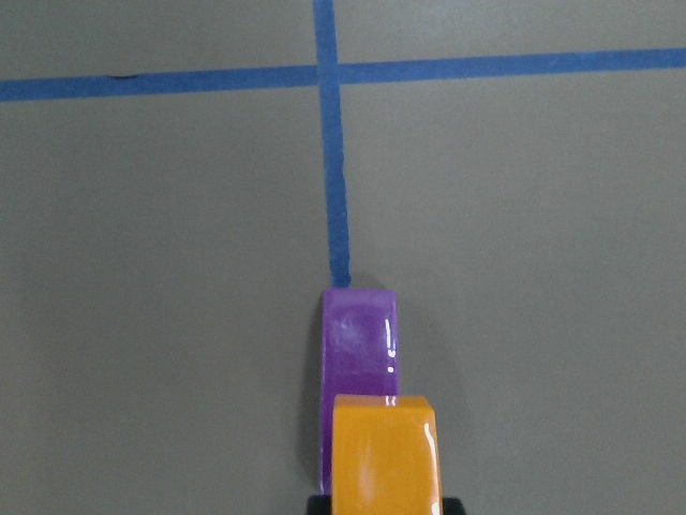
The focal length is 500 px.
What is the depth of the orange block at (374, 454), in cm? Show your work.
Actual span ≈ 3.5 cm
Edge pixels: (332, 454), (437, 454)
Apparent span = 437 - 332 = 105 px
Distance = focal length × actual span / apparent span = 500 × 3.5 / 105 = 16.7 cm
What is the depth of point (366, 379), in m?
0.198
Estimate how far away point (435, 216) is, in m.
0.233
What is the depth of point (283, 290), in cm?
22.8
